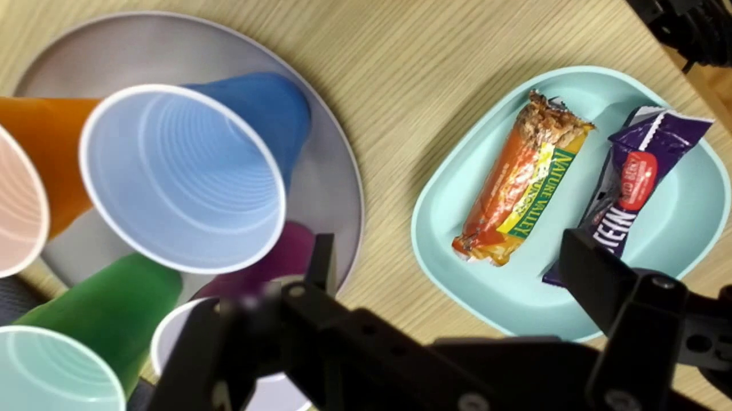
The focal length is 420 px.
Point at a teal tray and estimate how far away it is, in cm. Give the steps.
Position in the image: (492, 314)
Edges: (491, 325), (567, 67)
Size in pixels = √((567 - 491)² + (325 - 67)²) = 269 px
Real size ≈ 19.8 cm
Distance from the camera = focal length × real size / size in pixels = 420 × 19.8 / 269 = 30.9 cm
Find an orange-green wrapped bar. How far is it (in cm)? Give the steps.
Position in the image: (524, 182)
Edges: (485, 259), (564, 104)
Size in pixels = √((564 - 485)² + (259 - 104)²) = 174 px
Real size ≈ 11.7 cm
Distance from the camera = focal length × real size / size in pixels = 420 × 11.7 / 174 = 28.2 cm
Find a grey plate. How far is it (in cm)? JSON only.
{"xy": [337, 165], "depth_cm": 30.4}
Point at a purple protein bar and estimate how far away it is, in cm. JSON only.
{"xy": [657, 154], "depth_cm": 25.5}
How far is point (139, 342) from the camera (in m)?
0.267
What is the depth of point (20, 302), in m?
0.333
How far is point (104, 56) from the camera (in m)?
0.284
